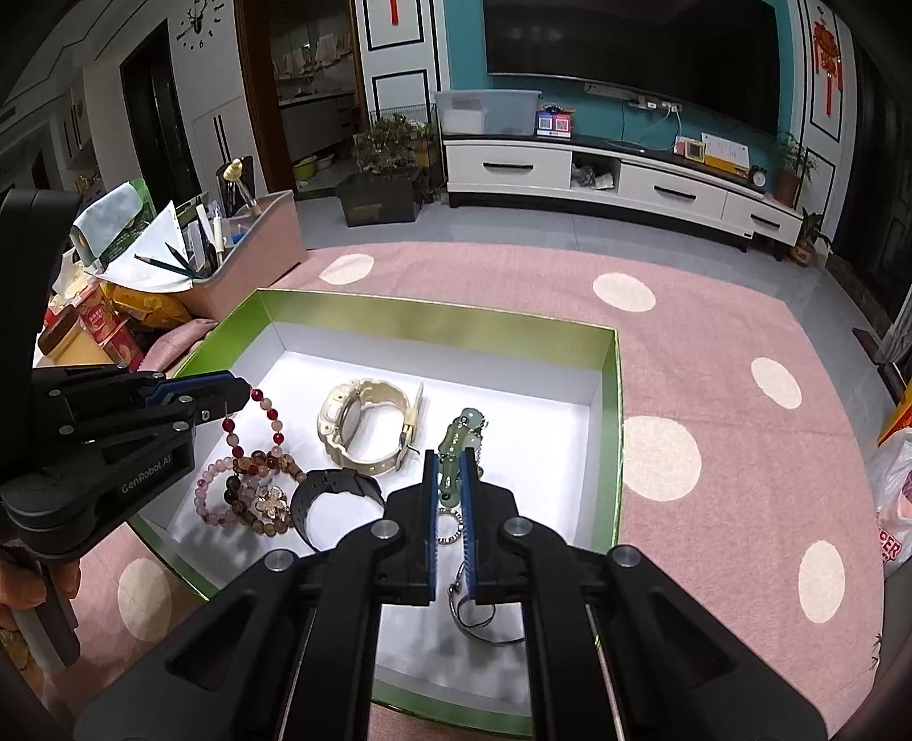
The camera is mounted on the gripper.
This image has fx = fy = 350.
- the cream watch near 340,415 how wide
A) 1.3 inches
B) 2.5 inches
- B
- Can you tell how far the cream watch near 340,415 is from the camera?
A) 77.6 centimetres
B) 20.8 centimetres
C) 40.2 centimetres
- B
